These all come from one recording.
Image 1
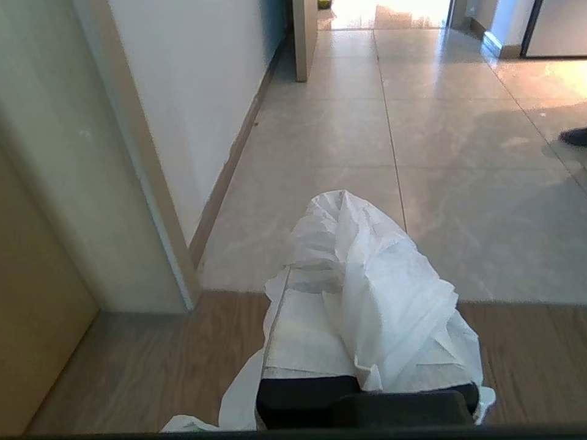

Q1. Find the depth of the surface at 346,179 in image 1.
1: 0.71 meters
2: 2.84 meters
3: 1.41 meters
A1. 3

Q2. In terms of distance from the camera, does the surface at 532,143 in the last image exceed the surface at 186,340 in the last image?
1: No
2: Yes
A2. 2

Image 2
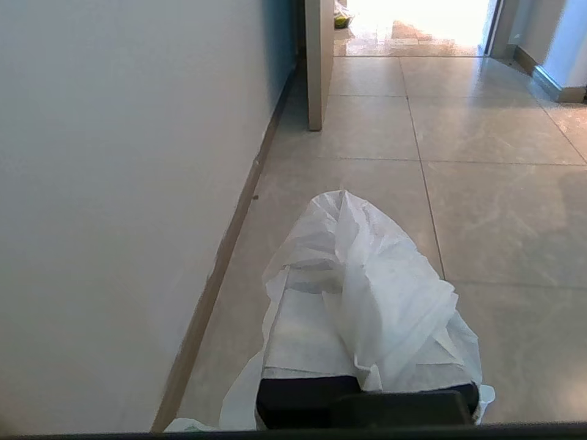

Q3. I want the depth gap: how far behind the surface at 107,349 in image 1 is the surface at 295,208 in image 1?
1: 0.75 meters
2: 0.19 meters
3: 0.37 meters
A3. 3

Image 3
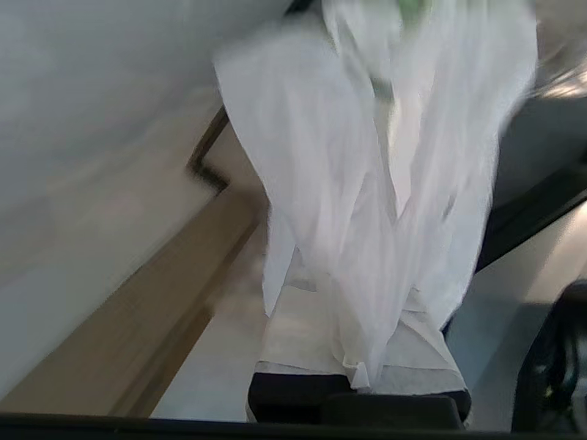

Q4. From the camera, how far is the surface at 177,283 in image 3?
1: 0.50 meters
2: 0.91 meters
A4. 1

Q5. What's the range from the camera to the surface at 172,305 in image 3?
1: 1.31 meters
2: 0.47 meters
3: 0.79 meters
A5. 2

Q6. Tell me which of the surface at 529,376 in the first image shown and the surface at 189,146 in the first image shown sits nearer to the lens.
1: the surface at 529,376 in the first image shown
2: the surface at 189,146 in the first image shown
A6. 1

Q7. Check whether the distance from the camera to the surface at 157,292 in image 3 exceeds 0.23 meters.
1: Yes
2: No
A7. 1

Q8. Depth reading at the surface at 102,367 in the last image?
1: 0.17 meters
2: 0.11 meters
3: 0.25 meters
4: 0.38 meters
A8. 4

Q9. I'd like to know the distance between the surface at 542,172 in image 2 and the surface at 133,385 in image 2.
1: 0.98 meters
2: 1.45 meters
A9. 2

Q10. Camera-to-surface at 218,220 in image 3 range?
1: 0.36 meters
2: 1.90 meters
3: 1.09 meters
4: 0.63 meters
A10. 4

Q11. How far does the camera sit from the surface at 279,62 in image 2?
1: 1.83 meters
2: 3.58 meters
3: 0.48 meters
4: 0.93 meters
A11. 1

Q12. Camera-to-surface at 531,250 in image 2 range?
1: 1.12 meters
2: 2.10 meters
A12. 1

